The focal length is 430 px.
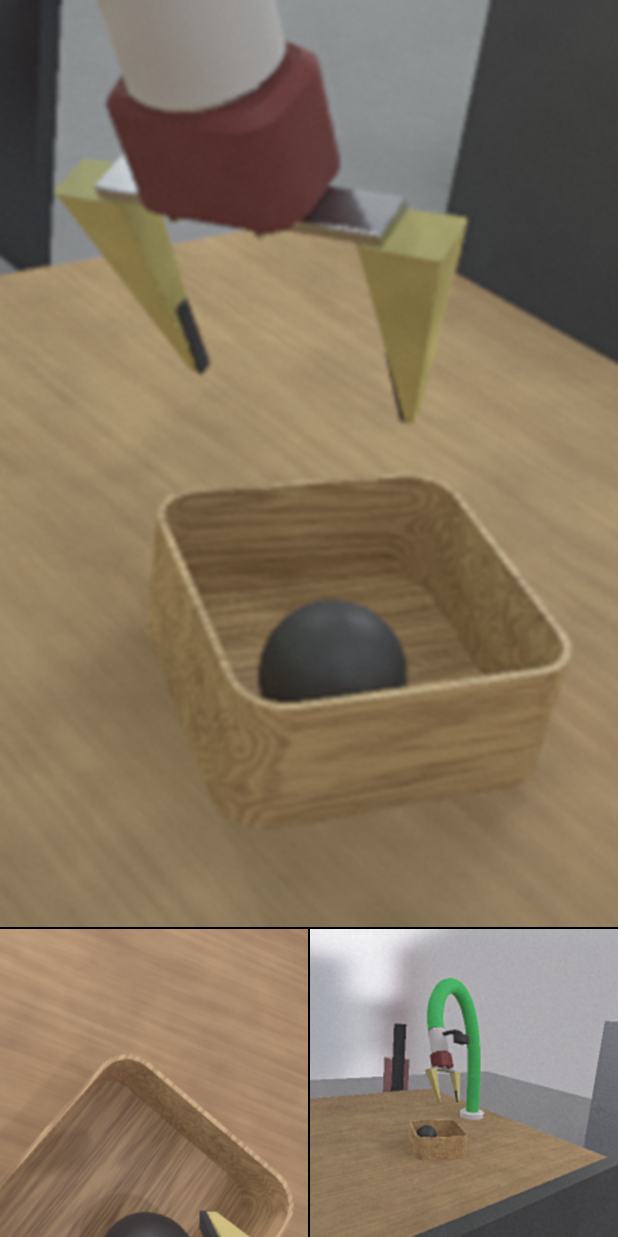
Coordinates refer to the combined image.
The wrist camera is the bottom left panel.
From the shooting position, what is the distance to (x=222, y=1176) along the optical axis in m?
0.310

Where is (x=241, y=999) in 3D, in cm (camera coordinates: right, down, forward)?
(6.9, -6.7, 35.0)

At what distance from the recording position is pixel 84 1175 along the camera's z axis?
0.283m

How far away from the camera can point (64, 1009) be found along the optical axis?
1.008 ft

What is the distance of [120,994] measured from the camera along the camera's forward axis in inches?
12.69

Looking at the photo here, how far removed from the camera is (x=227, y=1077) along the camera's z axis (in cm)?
33.1

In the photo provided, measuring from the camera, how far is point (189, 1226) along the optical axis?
0.970ft

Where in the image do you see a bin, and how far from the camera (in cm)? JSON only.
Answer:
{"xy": [105, 1181], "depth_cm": 28.6}

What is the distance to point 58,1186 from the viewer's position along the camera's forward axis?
277 mm

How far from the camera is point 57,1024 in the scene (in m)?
0.303

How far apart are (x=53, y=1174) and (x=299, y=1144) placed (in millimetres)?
185

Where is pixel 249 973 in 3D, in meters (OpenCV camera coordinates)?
(0.077, -0.089, 0.357)
